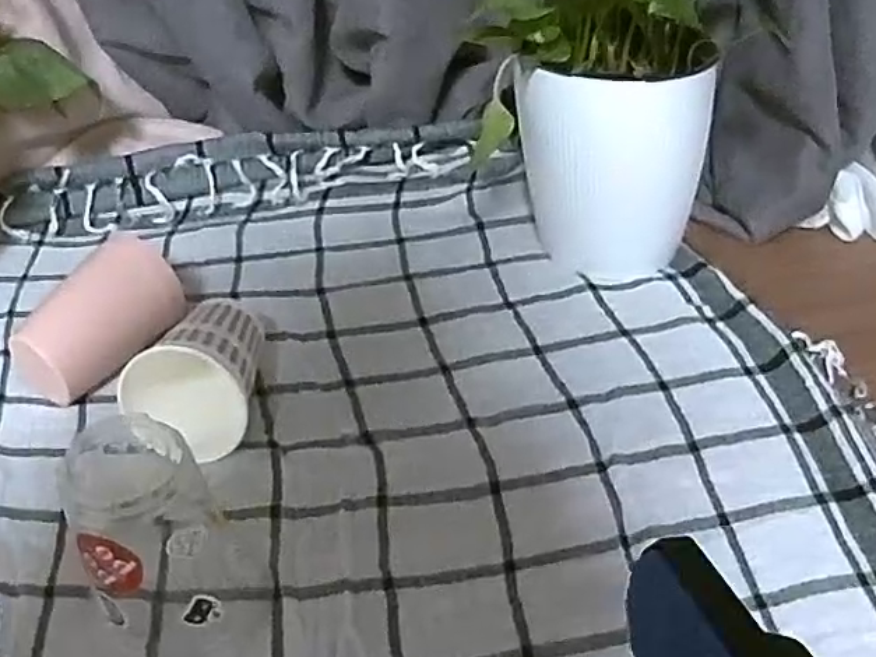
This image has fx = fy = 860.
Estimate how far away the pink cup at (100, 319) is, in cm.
56.2
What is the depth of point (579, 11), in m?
0.495
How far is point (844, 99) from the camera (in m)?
0.533
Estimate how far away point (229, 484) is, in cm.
47.0
